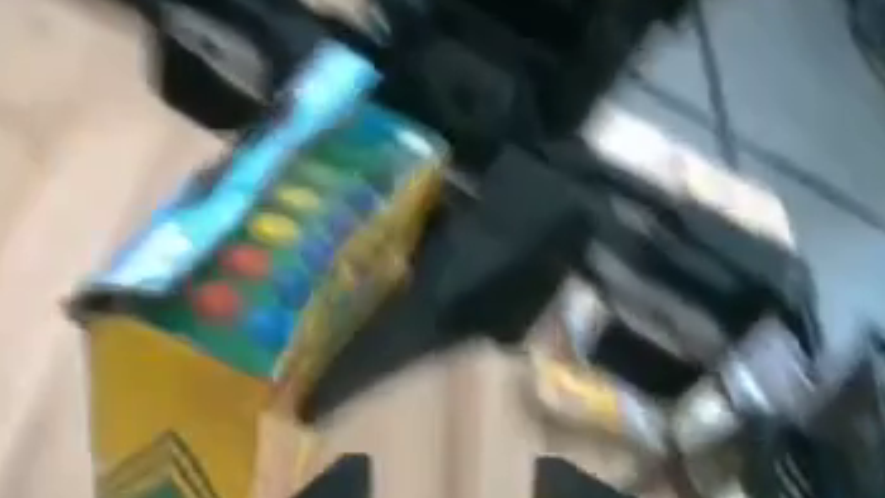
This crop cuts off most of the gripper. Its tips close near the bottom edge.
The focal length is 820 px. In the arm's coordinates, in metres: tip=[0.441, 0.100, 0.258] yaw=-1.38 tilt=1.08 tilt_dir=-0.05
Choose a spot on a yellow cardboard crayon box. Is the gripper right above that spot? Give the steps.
Yellow cardboard crayon box: pixel (233, 294)
Spot straight below the gripper: below the picture
Error right in the picture ≈ -0.034 m
Error up in the picture ≈ 0.024 m
Picture right, in the arm's axes = (cos(yaw), sin(yaw)) = (cos(-1.38), sin(-1.38)) = (0.190, -0.982)
Picture up, in the arm's axes = (-sin(yaw), cos(yaw)) = (0.982, 0.190)
Move = error right · picture right + error up · picture up = -0.034 · (0.190, -0.982) + 0.024 · (0.982, 0.190) = (0.017, 0.038) m
Target = tip + move = (0.441, 0.100) + (0.017, 0.038) = (0.458, 0.138) m
Length of the move = √(0.017² + 0.038²) = 0.042 m
Lined up (within 0.02 m)? 0.042 ≥ 0.02, so no
